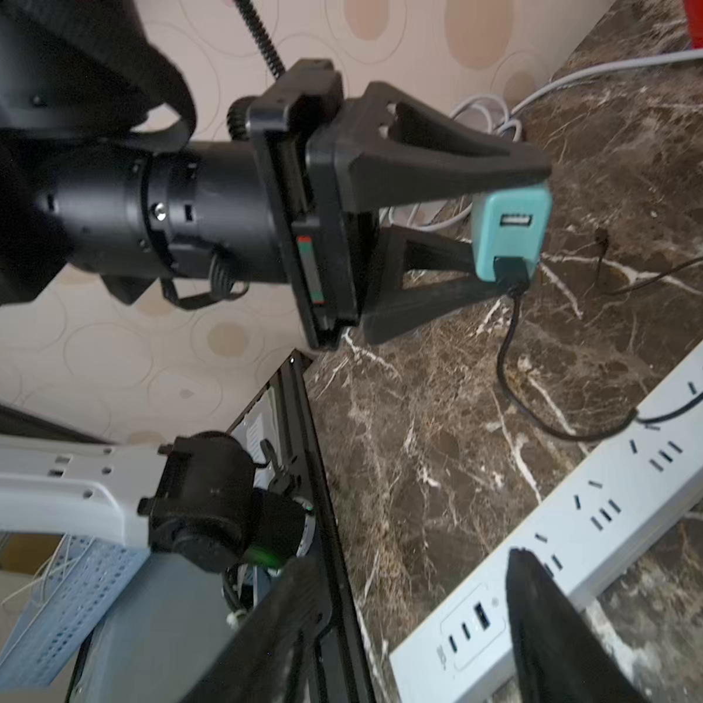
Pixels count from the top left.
<question>Is the teal charger at [511, 212] inside 6 centimetres of the manipulator's finger tips?</question>
<answer>no</answer>
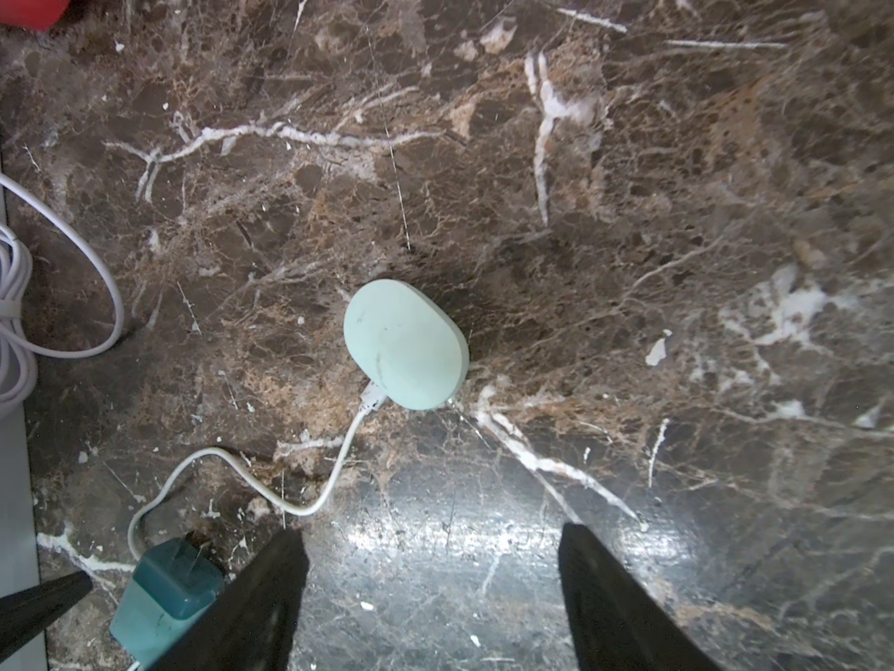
<question>Is the mint headset case at [405, 343] inside 10 centimetres of the manipulator's finger tips?</question>
<answer>yes</answer>
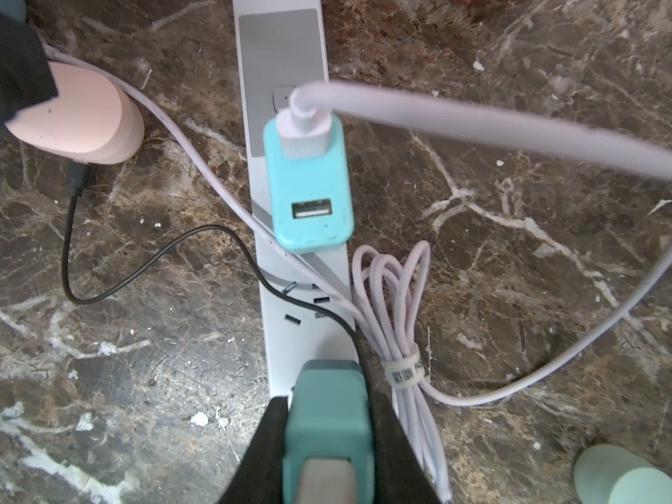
<question>Is the teal charger inside 3.2 centimetres of the manipulator's finger tips?</question>
<answer>yes</answer>
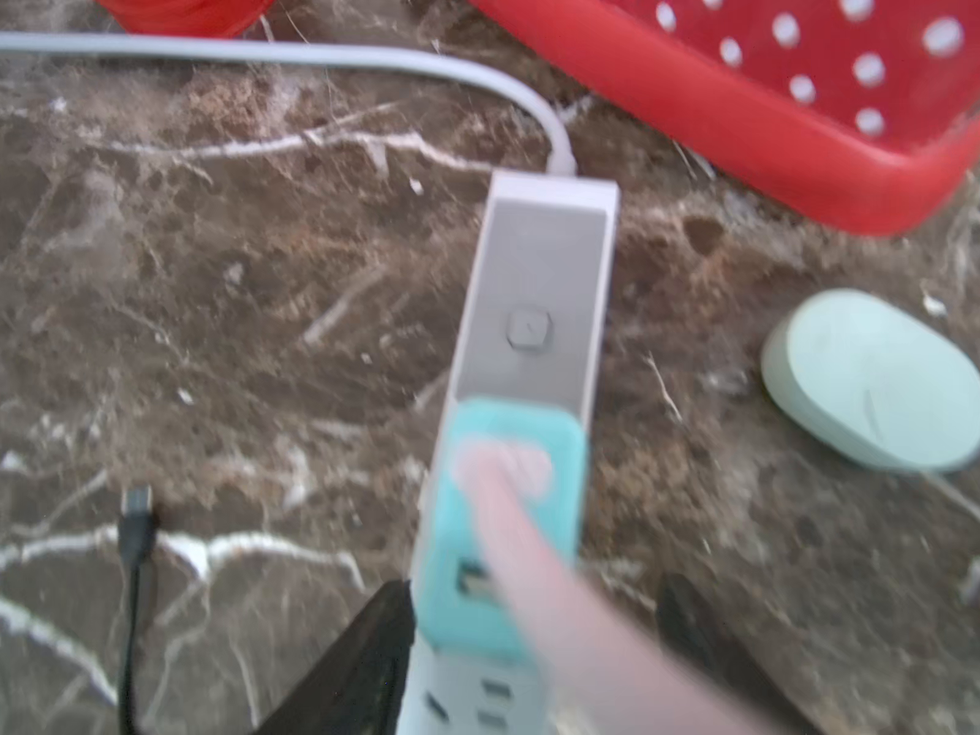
<question>Is the red polka-dot toaster at [807, 114] inside 8 centimetres of the manipulator's finger tips?</question>
<answer>no</answer>
